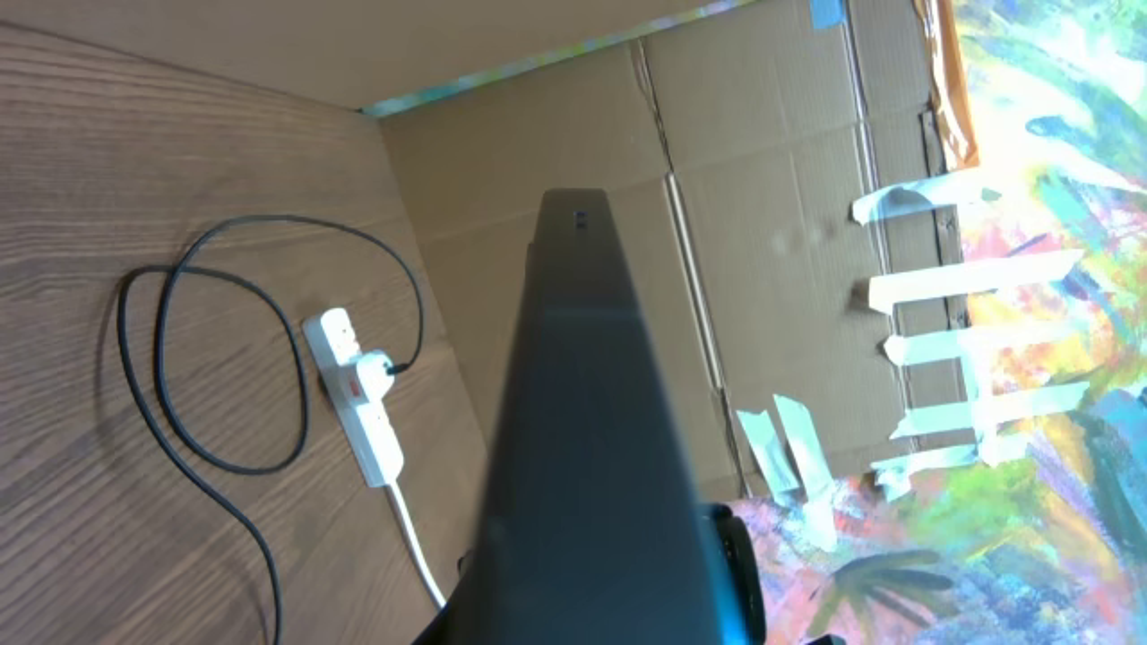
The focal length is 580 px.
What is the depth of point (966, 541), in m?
1.036
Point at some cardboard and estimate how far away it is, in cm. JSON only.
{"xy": [766, 106], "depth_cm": 89.9}
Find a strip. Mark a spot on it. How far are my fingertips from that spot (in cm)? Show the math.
Where the fingertips would meet: at (569, 529), depth ≈ 9.5 cm
Strip: at (1006, 271), depth ≈ 92.1 cm
Forward = object depth - fingertip depth = 92.1 - 9.5 = 82.6 cm
Right of the fingertips ≈ 69.0 cm
Down from the fingertips ≈ -11.7 cm
Straight-line distance = sqrt(forward^2 + right^2 + down^2) = sqrt(82.6^2 + 69.0^2 + (-11.7)^2) = 108.3 cm
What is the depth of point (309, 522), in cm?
54.9
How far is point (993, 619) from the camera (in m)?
1.071
